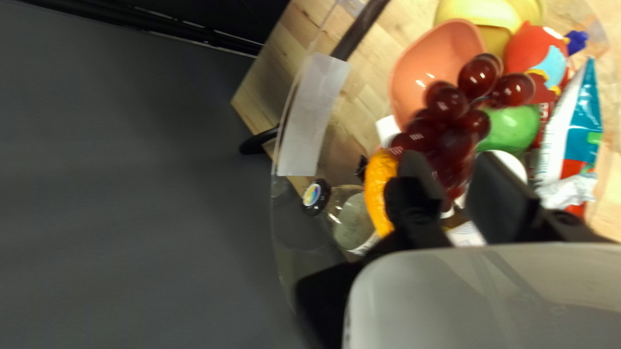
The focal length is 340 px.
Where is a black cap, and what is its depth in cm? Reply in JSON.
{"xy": [315, 196], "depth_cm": 35.3}
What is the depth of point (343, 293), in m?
0.094
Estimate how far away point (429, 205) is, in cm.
11.6
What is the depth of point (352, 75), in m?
0.526
